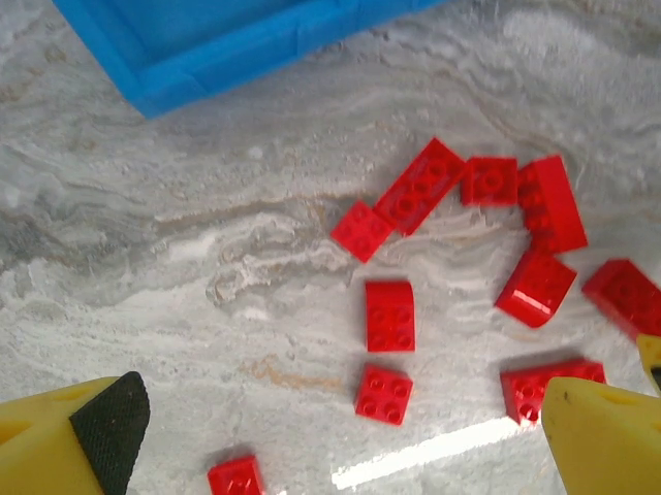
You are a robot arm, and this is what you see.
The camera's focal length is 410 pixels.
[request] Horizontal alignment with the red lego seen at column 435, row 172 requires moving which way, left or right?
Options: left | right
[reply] right
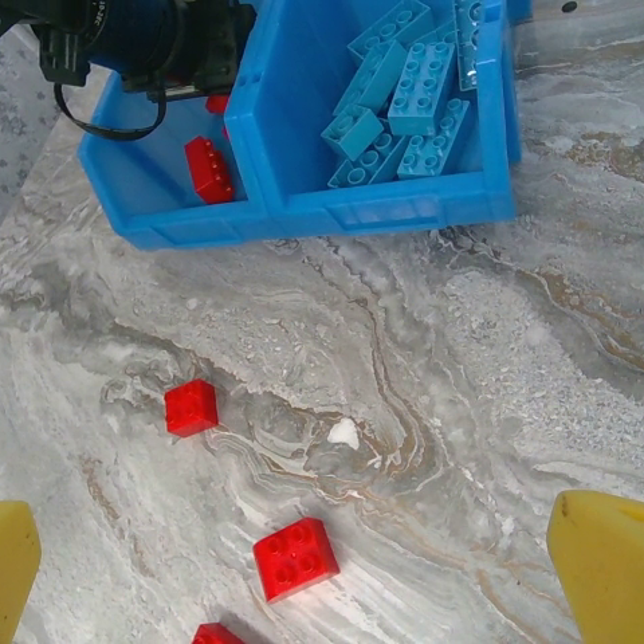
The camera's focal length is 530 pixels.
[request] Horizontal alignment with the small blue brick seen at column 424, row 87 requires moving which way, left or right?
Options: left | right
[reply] right
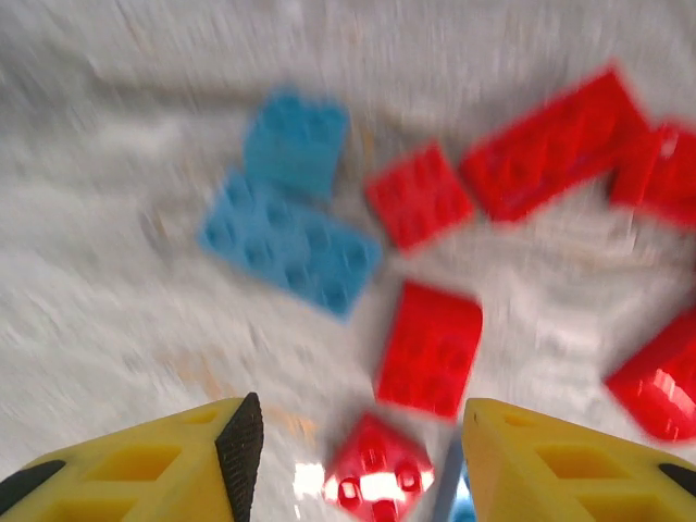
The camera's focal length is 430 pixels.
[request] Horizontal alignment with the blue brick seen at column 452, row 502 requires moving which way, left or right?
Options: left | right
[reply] right
